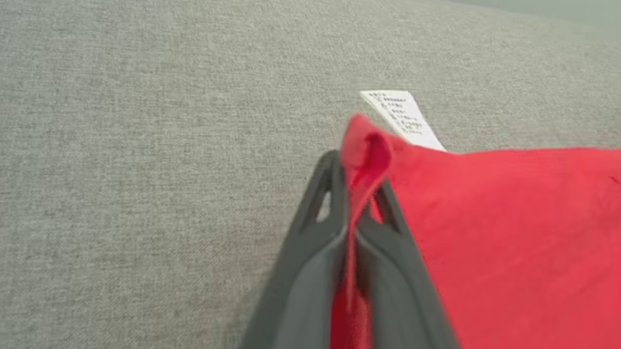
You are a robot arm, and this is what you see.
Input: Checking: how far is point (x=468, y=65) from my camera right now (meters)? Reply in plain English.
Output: The camera is separated from point (x=468, y=65) by 0.281 meters.
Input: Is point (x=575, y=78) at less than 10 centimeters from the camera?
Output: No
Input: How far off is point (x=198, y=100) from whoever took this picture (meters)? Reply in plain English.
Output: The distance from the camera to point (x=198, y=100) is 0.201 meters.
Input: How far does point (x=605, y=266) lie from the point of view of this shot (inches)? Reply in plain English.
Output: From where the picture was taken, point (x=605, y=266) is about 8.3 inches away.
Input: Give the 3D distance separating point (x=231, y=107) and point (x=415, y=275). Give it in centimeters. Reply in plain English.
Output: Going straight from point (x=231, y=107) to point (x=415, y=275) covers 14.9 centimeters.
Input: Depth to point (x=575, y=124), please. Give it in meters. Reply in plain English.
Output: The range from the camera to point (x=575, y=124) is 0.274 meters.
